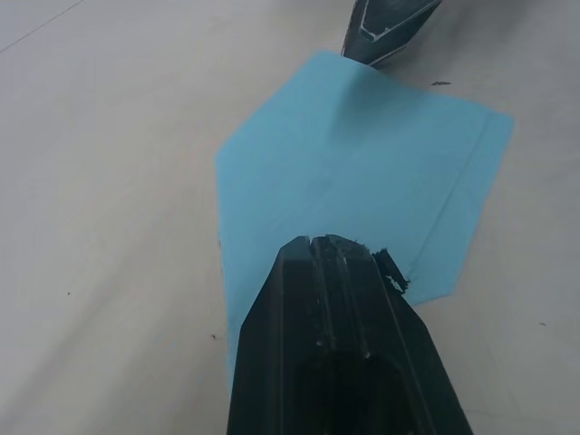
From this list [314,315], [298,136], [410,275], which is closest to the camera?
[314,315]

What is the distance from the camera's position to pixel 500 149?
115 mm

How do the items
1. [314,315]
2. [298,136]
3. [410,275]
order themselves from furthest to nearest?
[298,136], [410,275], [314,315]

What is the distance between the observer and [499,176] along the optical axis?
11.0 cm

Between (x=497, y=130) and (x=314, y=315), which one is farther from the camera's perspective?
(x=497, y=130)

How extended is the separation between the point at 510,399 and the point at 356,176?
0.227ft

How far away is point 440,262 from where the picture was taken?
0.091 metres

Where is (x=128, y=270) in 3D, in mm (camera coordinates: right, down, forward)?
(-50, 17, 110)

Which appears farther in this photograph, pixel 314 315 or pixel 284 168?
pixel 284 168

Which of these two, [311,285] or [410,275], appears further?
[410,275]

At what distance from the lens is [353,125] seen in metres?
0.119

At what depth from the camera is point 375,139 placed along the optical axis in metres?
0.116

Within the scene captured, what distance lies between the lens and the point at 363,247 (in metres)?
0.078

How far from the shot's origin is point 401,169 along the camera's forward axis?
0.361 feet

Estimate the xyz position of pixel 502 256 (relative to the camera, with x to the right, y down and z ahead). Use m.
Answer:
(0.059, 0.011, 0.098)

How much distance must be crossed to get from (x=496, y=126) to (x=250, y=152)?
83mm

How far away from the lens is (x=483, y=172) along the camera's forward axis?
4.27 inches

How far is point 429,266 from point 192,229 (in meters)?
0.073

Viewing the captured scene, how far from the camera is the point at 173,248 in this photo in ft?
0.370

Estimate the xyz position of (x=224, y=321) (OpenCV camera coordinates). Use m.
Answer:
(-0.018, 0.028, 0.097)

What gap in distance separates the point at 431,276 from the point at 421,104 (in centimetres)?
6.2

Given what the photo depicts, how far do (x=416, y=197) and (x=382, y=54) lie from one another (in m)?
0.060

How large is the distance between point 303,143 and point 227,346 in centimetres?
6.7
